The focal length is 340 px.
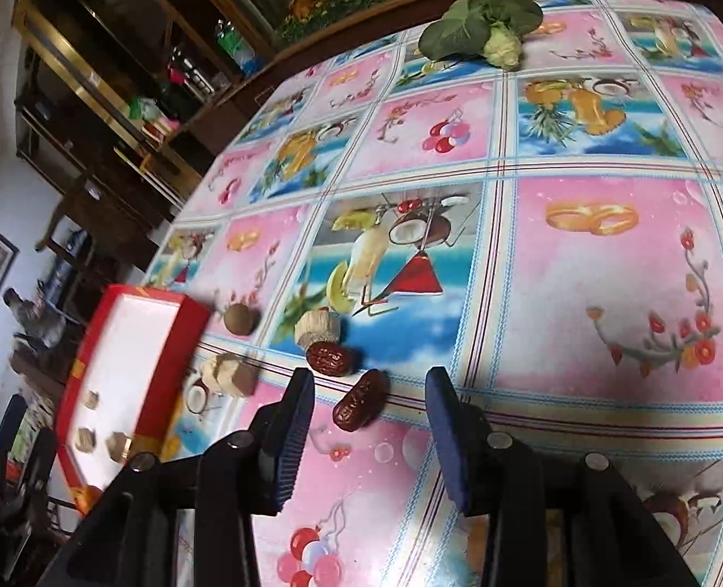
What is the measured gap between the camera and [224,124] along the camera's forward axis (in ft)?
4.456

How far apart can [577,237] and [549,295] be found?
37 mm

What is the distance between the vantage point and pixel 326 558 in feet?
0.401

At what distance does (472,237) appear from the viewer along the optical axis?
0.176m

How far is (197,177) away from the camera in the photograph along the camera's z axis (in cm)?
194.2

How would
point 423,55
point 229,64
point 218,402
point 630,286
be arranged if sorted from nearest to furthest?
point 630,286, point 218,402, point 423,55, point 229,64

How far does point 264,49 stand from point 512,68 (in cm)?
131.8

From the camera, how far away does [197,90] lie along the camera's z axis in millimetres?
1389

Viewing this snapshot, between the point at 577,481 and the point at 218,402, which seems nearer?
the point at 577,481

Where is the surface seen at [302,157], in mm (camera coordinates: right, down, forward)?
(-64, -147, 339)

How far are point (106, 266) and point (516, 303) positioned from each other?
443.2 cm

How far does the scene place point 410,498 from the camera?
0.405 feet

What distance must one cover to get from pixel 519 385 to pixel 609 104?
219 millimetres

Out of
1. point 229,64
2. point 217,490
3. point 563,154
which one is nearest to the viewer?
point 217,490

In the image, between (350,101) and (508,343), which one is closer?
(508,343)

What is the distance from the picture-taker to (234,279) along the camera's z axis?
28.1cm

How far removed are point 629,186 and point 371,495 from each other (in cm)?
21.0

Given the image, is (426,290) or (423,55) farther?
(423,55)

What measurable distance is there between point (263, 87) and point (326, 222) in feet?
4.492

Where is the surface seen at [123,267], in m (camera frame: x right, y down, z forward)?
(-2.900, -0.311, 3.337)

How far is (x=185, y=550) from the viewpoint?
0.511 feet

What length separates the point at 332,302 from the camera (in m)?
0.206

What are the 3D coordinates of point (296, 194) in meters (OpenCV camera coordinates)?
(-0.060, -0.091, 0.297)
